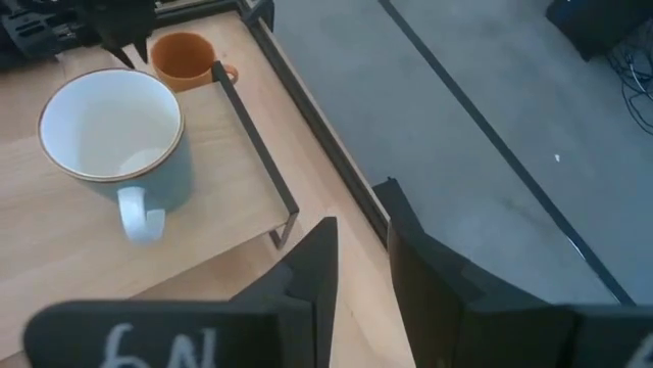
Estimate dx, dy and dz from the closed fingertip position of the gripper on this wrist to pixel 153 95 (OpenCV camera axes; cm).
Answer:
(-14.3, -8.7, 14.4)

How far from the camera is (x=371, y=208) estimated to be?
20.91 inches

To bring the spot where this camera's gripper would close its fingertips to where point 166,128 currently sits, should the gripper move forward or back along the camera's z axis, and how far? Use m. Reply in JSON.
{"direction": "forward", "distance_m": 0.137}

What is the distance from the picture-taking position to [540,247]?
1.54 metres

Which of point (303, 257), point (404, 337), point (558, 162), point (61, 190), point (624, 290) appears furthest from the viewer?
point (558, 162)

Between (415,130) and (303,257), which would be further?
(415,130)

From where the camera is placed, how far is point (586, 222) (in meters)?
1.64

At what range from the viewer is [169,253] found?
1.061 feet

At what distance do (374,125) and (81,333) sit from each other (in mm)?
1657

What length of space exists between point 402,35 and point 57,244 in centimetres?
198.4

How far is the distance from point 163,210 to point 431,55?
6.266ft

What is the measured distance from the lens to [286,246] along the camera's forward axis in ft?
1.61

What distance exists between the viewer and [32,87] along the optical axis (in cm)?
50.3

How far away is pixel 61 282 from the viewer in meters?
0.30

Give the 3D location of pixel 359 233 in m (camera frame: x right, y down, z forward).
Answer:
(0.053, 0.076, 0.521)

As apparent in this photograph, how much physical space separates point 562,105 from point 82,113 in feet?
7.72

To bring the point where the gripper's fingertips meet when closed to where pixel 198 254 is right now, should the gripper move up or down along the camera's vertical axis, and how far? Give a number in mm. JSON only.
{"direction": "down", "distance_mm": 50}

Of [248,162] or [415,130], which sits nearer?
[248,162]

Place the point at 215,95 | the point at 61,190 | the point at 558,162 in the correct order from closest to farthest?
the point at 61,190 → the point at 215,95 → the point at 558,162

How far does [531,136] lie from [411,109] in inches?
27.25

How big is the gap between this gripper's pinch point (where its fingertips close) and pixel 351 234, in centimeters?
41.4

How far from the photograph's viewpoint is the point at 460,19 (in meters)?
2.06

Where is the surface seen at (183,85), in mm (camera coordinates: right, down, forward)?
(-206, -143, 476)

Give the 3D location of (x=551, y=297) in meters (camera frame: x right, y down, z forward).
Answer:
(0.997, 0.499, 1.450)

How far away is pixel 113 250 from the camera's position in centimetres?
31.3

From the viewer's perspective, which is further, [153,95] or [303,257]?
[153,95]

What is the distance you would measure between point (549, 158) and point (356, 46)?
1.20 metres
